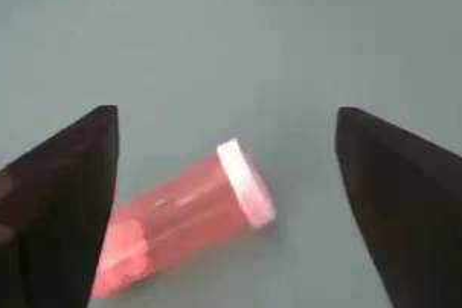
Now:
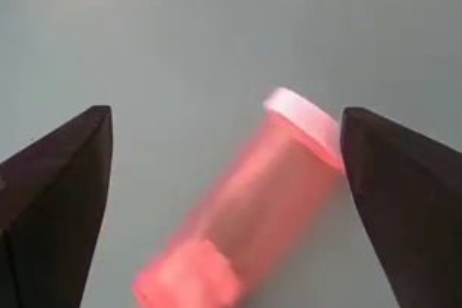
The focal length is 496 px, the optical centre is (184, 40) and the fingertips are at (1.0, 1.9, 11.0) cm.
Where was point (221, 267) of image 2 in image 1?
[140, 248]
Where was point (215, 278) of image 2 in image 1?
[132, 255]
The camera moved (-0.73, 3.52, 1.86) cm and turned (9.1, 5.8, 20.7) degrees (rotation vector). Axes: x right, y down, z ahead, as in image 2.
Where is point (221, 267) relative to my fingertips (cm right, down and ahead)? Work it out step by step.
Same point in image 1: (140, 248)
Lens distortion: small
With the camera's turn undone = (140, 248) rotated by (-9.1, -5.8, -20.7) degrees = (183, 360)
Parallax in y = 360 − 267 = 93 px
Pixels from centre = 360 − 40 = 320 px
Depth = (focal length × move down − pixels from centre × move ahead) ÷ parallax = (496 × 3.52 − 320 × 1.86) ÷ 93 = (1745.92 − 595.2) ÷ 93 = 1150.72 ÷ 93 = 12.4 cm
Right of the camera = (x − centre x) × depth ÷ focal length = (221 − 184) × 12.4 ÷ 496 = 0.9 cm
Down from the camera = (y − centre y) × depth ÷ focal length = (267 − 40) × 12.4 ÷ 496 = 5.7 cm
Offset = (right, down, depth) − fingertips = (0.9, 5.7, 12.4) − (1.0, 1.9, 11.0) = (-0.1, 3.8, 1.4) cm
Between the fingers? no
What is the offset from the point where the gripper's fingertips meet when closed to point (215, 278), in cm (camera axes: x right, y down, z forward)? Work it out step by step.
Same point in image 1: (132, 255)
Lens distortion: small
With the camera's turn undone = (132, 255) rotated by (-9.1, -5.8, -20.7) degrees = (177, 372)
Parallax in y = 372 − 278 = 94 px
Pixels from centre = 372 − 40 = 332 px
Depth = (focal length × move down − pixels from centre × move ahead) ÷ parallax = (496 × 3.52 − 332 × 1.86) ÷ 94 = (1745.92 − 617.52) ÷ 94 = 1128.4 ÷ 94 = 12.0 cm
Right of the camera = (x − centre x) × depth ÷ focal length = (215 − 184) × 12.0 ÷ 496 = 0.8 cm
Down from the camera = (y − centre y) × depth ÷ focal length = (278 − 40) × 12.0 ÷ 496 = 5.8 cm
Offset = (right, down, depth) − fingertips = (0.8, 5.8, 12.0) − (1.0, 1.9, 11.0) = (-0.2, 3.9, 1.0) cm
Between the fingers? no
